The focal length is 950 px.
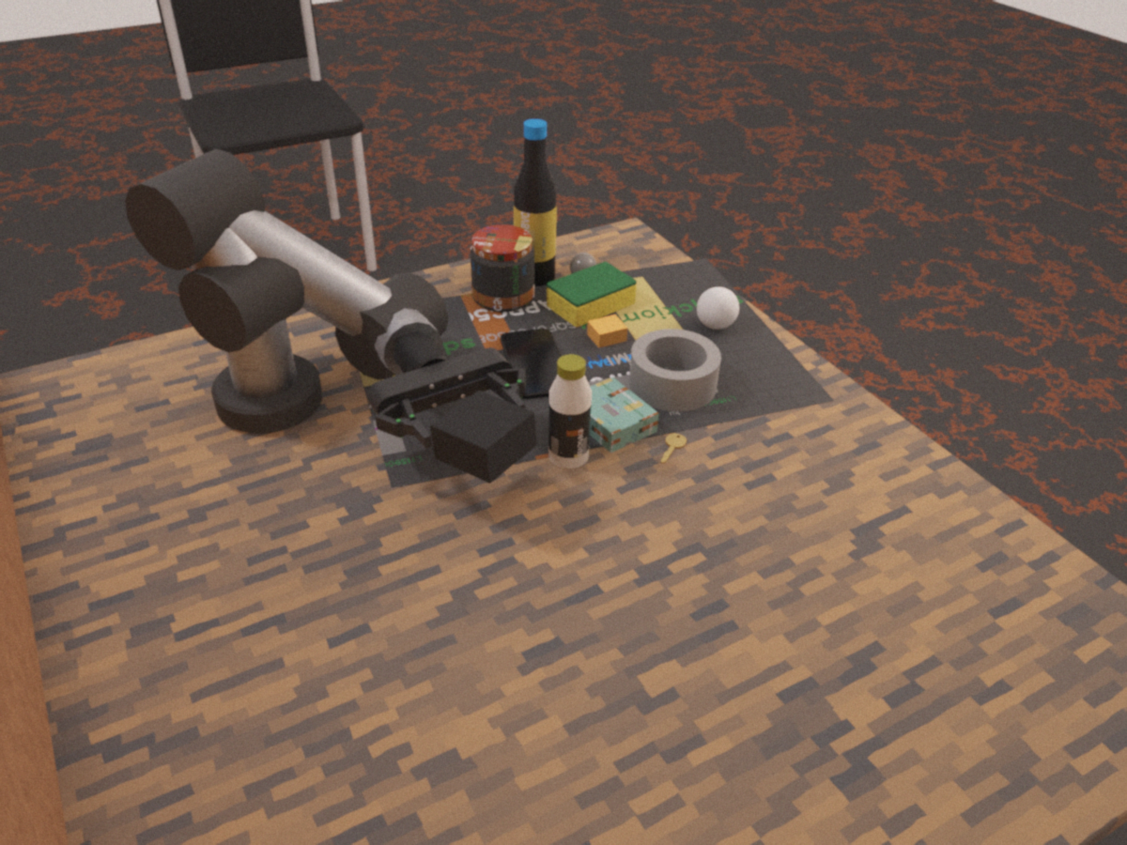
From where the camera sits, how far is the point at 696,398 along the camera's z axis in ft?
3.751

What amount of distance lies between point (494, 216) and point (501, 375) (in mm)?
2248

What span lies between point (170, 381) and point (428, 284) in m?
0.345

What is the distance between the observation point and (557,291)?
1.292 meters

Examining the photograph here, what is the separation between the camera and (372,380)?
1.186 metres

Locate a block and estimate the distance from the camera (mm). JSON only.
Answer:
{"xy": [607, 330], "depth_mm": 1248}

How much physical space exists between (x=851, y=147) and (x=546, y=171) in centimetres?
280.1

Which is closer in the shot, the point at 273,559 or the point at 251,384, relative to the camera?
the point at 273,559

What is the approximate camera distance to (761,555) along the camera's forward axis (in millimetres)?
967

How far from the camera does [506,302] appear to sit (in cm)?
130.2

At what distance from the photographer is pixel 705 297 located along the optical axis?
1.267m

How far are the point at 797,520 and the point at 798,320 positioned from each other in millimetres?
1815

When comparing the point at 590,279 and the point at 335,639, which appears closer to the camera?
the point at 335,639

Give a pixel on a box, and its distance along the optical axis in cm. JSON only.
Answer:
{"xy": [619, 416], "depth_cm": 109.3}

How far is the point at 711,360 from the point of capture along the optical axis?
115.3cm

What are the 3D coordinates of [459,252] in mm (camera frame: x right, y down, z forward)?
(-329, -541, 3001)

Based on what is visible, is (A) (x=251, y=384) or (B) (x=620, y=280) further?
(B) (x=620, y=280)

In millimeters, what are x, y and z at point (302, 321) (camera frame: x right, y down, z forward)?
(-355, -138, 1290)

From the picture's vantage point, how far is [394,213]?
320.0 centimetres
